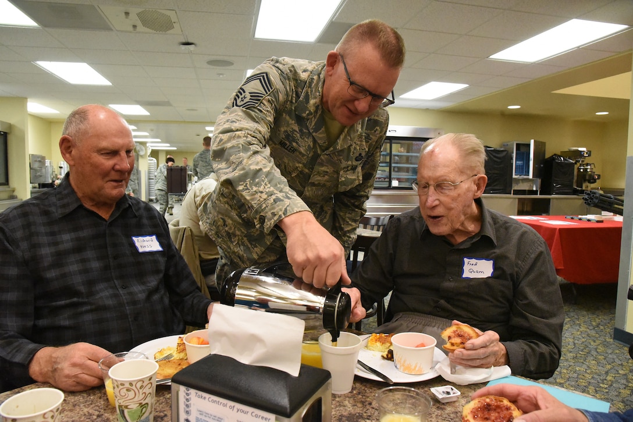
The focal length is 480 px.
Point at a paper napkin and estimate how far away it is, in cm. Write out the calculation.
Location: (257, 337)
Opposite edges: (209, 323), (300, 349)
Size in pixels = √((300 - 209)² + (349 - 323)²) = 95 px
Real size ≈ 14.2 cm
Distance = focal length × real size / size in pixels = 480 × 14.2 / 95 = 71.7 cm
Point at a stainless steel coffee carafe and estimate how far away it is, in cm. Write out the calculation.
Location: (287, 295)
Opposite edges: (227, 280), (351, 312)
Size in pixels = √((351 - 227)² + (312 - 280)²) = 128 px
Real size ≈ 21.3 cm
Distance = focal length × real size / size in pixels = 480 × 21.3 / 128 = 79.9 cm
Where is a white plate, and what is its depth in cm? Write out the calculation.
Location: (391, 366)
Opposite edges: (356, 365), (438, 372)
Size in pixels = √((438 - 356)² + (372 - 365)²) = 82 px
Real size ≈ 17.8 cm
Distance = focal length × real size / size in pixels = 480 × 17.8 / 82 = 104.2 cm
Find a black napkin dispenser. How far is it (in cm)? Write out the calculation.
Location: (249, 393)
Opposite edges: (171, 390), (331, 396)
Size in pixels = √((331 - 171)² + (396 - 390)²) = 160 px
Real size ≈ 22.9 cm
Distance = focal length × real size / size in pixels = 480 × 22.9 / 160 = 68.7 cm
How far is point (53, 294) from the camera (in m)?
1.26
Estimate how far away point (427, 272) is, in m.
1.42
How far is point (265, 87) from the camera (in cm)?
123.0
